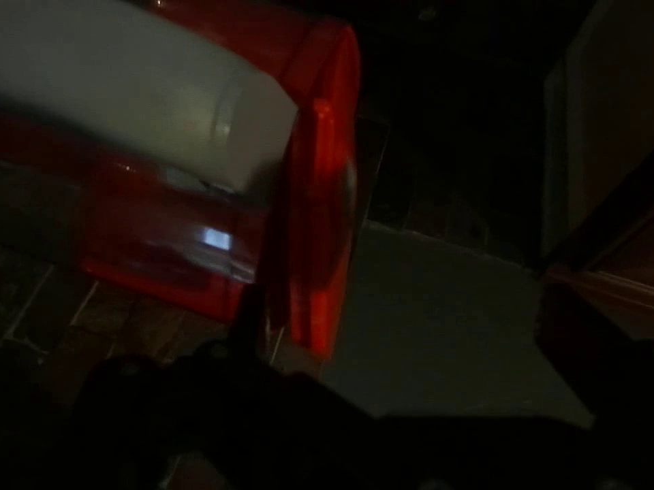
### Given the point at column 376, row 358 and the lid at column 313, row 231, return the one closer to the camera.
The lid at column 313, row 231

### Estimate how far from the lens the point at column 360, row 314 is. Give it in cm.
Roughly 52.8 centimeters

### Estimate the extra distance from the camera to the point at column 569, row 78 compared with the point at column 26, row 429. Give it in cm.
Roughly 30.2 centimeters

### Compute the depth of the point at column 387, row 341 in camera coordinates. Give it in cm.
Roughly 51.8 centimeters

